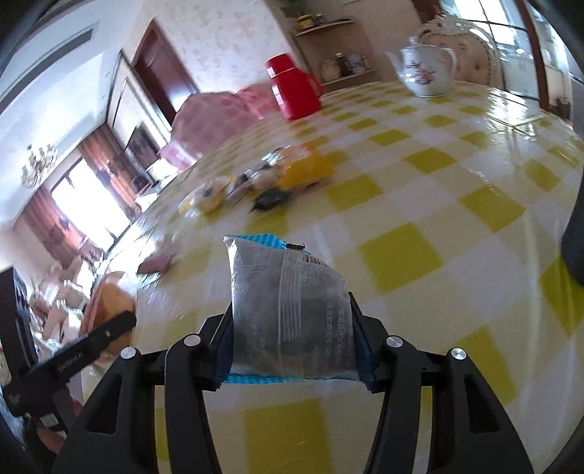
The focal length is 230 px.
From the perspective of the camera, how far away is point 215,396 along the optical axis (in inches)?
5.44

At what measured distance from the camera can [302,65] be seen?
3.290ft

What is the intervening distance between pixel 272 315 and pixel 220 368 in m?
0.031

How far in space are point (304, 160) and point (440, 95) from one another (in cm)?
45.2

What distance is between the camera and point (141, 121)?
240.0cm

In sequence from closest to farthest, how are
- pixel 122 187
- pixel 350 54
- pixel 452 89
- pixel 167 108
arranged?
1. pixel 452 89
2. pixel 350 54
3. pixel 167 108
4. pixel 122 187

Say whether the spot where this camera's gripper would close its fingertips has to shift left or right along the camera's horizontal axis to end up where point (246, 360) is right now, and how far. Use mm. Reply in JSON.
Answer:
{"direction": "left", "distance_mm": 21}

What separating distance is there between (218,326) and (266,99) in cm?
157.0

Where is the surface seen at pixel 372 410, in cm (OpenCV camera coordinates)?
(4.5, 9.6, 9.6)

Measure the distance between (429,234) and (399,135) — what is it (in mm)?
229

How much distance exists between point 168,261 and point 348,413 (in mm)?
315

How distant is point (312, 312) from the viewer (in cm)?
9.0

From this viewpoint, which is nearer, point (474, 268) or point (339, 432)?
point (339, 432)

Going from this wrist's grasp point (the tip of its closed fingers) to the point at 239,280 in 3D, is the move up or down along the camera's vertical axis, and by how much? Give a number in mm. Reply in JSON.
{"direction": "up", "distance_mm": 19}

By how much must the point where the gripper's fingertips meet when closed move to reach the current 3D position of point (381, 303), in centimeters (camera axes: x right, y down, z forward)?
(6.0, 0.6, 1.5)

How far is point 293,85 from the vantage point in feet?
1.937

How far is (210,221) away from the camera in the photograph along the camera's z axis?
360mm

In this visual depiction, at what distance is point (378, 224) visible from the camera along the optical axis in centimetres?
19.8

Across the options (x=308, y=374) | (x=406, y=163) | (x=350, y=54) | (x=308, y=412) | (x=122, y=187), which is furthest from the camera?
(x=122, y=187)

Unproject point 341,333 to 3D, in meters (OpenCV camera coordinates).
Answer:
(0.020, 0.038, 0.087)

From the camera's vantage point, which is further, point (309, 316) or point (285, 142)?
point (285, 142)

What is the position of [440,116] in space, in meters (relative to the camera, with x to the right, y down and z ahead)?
(0.278, -0.238, 0.308)

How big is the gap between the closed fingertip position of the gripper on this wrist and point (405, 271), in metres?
0.087

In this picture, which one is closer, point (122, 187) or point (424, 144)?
point (424, 144)

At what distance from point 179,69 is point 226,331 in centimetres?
241.1

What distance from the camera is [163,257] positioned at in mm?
309

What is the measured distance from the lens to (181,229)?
0.399 meters
